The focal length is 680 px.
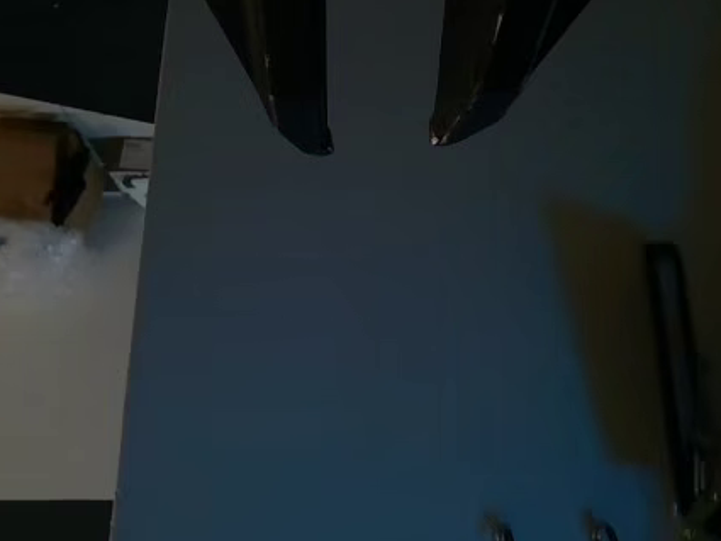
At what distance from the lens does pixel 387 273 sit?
33.6 centimetres

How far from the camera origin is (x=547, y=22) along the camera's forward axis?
77 millimetres

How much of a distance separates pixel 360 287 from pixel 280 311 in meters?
0.040

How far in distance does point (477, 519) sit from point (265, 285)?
14.3cm

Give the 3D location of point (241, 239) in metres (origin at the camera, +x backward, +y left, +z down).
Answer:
(-0.339, 0.059, -0.016)

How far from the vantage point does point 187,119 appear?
1.160ft

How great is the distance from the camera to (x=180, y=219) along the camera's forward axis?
13.41 inches

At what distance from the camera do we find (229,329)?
327 millimetres

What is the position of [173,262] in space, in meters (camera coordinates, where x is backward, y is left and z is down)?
(-0.335, 0.093, -0.005)

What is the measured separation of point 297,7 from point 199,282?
26.7 centimetres

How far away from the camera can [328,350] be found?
32.5 centimetres

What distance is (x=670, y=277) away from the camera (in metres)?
0.335

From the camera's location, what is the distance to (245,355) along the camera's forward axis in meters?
0.323

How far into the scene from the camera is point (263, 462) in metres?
0.311

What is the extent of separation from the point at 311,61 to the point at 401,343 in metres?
0.251

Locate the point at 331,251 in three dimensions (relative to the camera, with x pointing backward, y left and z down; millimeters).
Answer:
(-338, 15, -10)
